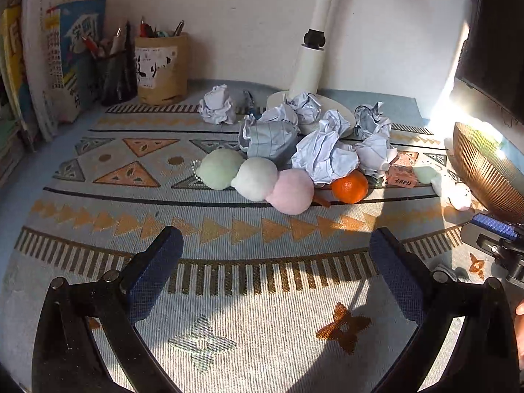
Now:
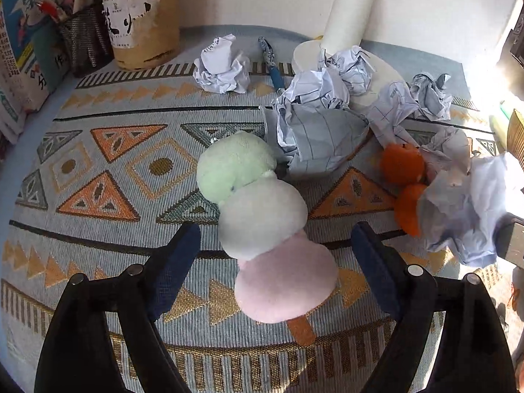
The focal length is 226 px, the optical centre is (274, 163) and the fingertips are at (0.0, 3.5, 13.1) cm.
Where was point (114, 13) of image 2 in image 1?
[144, 61]
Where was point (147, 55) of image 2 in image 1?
[164, 95]
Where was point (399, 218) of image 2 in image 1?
[336, 194]
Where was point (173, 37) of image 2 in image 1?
[183, 86]
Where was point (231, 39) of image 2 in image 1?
[224, 87]
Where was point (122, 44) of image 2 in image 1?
[147, 84]
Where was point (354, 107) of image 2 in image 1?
[304, 130]
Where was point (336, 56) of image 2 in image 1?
[295, 98]
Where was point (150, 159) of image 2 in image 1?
[168, 156]
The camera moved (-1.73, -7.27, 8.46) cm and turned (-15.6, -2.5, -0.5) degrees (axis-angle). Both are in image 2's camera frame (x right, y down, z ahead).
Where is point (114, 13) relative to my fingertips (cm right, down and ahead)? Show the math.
Same point in image 1: (144, 61)
Lens distortion: too large to triangulate
Estimated depth ≈ 15.7 cm
Right of the camera ≈ -17.4 cm
Down from the camera ≈ -16.3 cm
From the fingertips = (right, down, depth) - fingertips = (-17.4, -16.3, 15.7) - (0.0, 3.5, 13.1) = (-17.4, -19.8, 2.6) cm
Would closing now pinch that exact spot? no
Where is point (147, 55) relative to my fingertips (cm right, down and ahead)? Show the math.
Same point in image 1: (164, 95)
Lens distortion: too large to triangulate
Estimated depth ≈ 21.2 cm
Right of the camera ≈ -14.9 cm
Down from the camera ≈ -12.7 cm
From the fingertips = (right, down, depth) - fingertips = (-14.9, -12.7, 21.2) - (0.0, 3.5, 13.1) = (-14.9, -16.2, 8.1) cm
Would closing now pinch that exact spot? no
